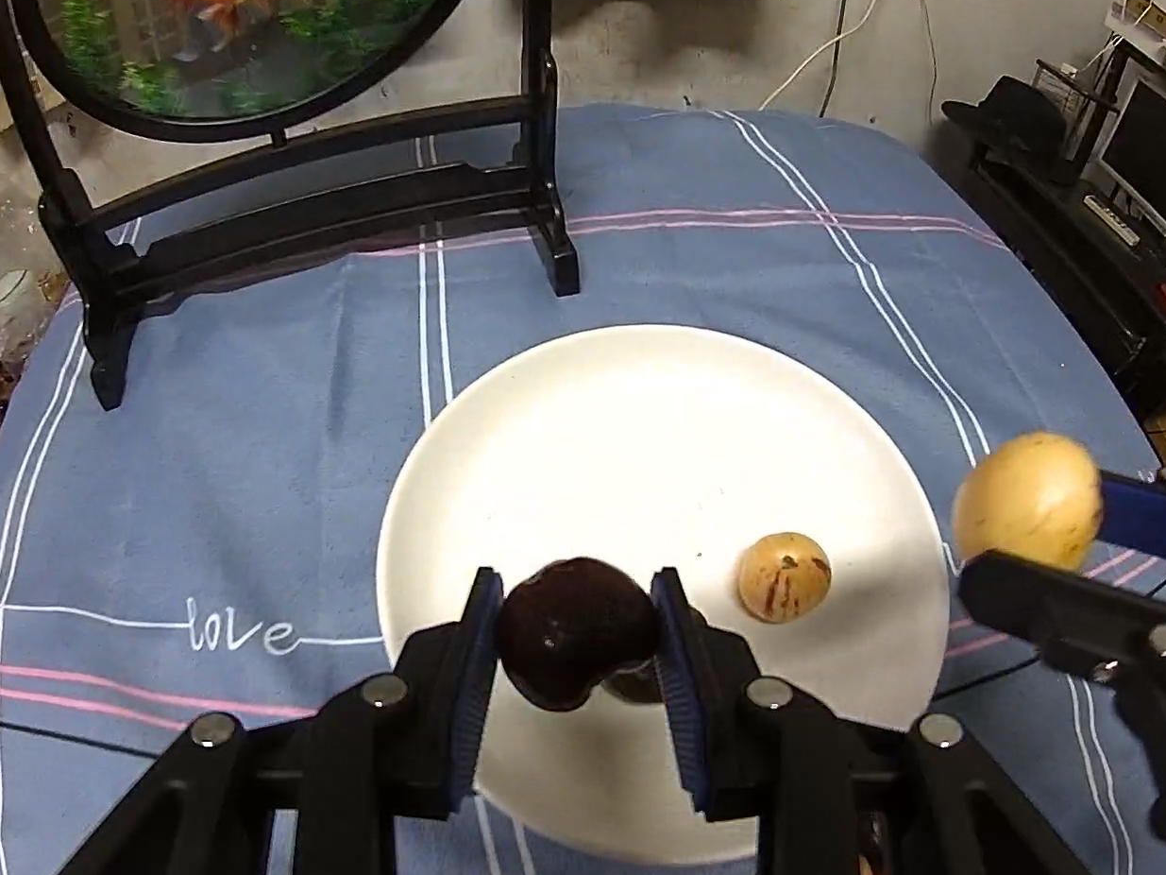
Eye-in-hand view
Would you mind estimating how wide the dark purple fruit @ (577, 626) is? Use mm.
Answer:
32 mm
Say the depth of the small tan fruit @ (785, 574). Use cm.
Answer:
22.1 cm
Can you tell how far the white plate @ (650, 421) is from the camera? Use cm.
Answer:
29.7 cm
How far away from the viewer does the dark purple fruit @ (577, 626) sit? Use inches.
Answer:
4.1 in
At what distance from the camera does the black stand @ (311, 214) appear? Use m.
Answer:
0.348 m
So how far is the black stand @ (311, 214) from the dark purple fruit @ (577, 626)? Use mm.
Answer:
355 mm
